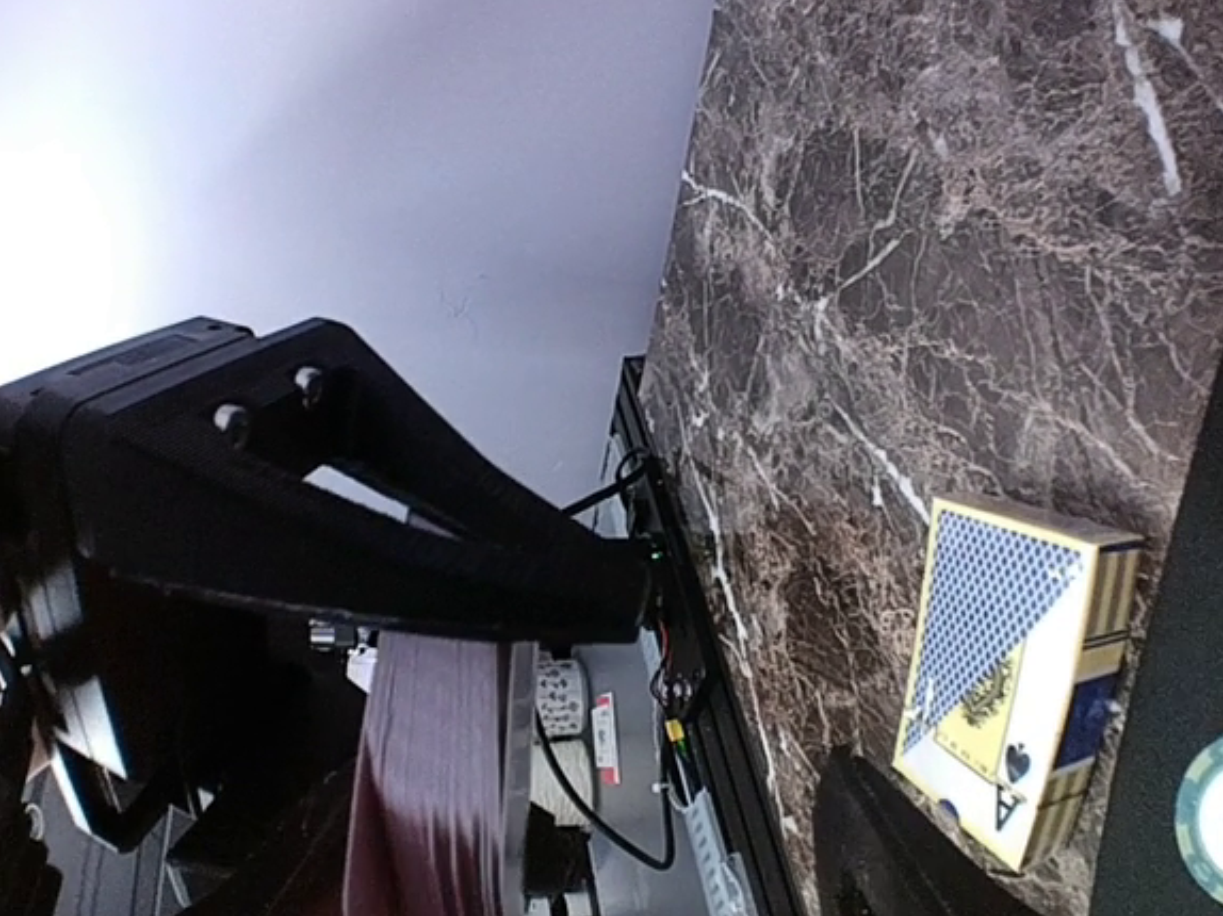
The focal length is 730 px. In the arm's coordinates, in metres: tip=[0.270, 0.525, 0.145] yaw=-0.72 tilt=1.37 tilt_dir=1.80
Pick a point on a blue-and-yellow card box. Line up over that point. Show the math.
Blue-and-yellow card box: at (1010, 669)
Spot straight below the gripper: (609, 797)
Offset right in the picture ≈ -0.041 m (measured parallel to the ground, though from here the point appears right of the landing spot)
Offset up in the picture ≈ 0.000 m
Picture right, in the arm's axes = (cos(yaw), sin(yaw)) = (cos(-0.72), sin(-0.72)) = (0.752, -0.659)
Picture up, in the arm's axes = (-sin(yaw), cos(yaw)) = (0.659, 0.752)
Move = offset right * picture right + offset up * picture up = -0.041 * (0.752, -0.659) + 0.000 * (0.659, 0.752) = (-0.031, 0.027) m
New position = tip + move = (0.270, 0.525) + (-0.031, 0.027) = (0.239, 0.552) m
Length of the move = sqrt((-0.031)^2 + 0.027^2) = 0.041 m
Lined up before moving (within 0.02 m)? 0.041 >= 0.02, so no
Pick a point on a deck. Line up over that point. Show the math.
Deck: at (437, 789)
Spot straight below the gripper: (609, 797)
Offset right in the picture ≈ 0.020 m (measured parallel to the ground, though from here the point appears left of the landing spot)
Offset up in the picture ≈ 0.009 m
Picture right, in the arm's axes = (cos(yaw), sin(yaw)) = (cos(-0.72), sin(-0.72)) = (0.752, -0.659)
Picture up, in the arm's axes = (-sin(yaw), cos(yaw)) = (0.659, 0.752)
Move = offset right * picture right + offset up * picture up = 0.020 * (0.752, -0.659) + 0.009 * (0.659, 0.752) = (0.021, -0.006) m
New position = tip + move = (0.270, 0.525) + (0.021, -0.006) = (0.291, 0.519) m
Length of the move = sqrt(0.021^2 + (-0.006)^2) = 0.022 m
Lined up before moving (within 0.02 m)? 0.022 >= 0.02, so no
